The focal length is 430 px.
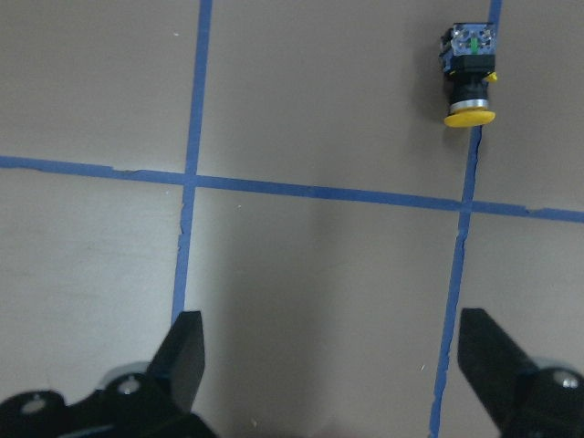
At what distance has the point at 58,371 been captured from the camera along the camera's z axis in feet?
1.198

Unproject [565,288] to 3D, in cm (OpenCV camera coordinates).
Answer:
(24.0, 6.5, 38.5)

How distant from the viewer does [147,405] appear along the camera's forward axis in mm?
92

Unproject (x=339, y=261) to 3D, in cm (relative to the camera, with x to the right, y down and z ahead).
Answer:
(3.5, 3.8, 37.0)

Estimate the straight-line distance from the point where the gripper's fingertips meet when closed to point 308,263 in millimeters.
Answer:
210

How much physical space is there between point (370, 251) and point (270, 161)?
0.115 m

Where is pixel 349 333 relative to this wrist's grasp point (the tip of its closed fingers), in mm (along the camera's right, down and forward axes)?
(33, 64, 217)

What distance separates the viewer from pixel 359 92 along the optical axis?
0.358 meters

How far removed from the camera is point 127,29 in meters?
0.342

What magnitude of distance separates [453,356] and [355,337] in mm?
92

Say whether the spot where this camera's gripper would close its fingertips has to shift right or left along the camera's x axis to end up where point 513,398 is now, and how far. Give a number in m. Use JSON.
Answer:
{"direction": "right", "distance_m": 0.042}

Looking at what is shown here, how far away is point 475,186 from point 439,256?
0.226 feet

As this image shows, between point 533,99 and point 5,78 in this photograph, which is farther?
point 533,99

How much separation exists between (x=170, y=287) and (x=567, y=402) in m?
0.321

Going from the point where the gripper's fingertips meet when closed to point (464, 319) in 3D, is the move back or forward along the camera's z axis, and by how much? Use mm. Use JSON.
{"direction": "back", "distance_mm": 19}

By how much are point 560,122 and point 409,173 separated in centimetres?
14.1

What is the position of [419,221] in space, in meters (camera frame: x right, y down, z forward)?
(0.104, 0.003, 0.371)

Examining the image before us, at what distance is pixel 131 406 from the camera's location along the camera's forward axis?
9.2 centimetres

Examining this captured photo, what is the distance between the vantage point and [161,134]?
352 mm

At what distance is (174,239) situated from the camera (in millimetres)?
360

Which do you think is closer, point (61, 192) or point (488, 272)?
point (61, 192)

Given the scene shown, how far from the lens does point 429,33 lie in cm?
35.8

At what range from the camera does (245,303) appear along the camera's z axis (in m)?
0.369

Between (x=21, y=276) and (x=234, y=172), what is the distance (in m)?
0.199
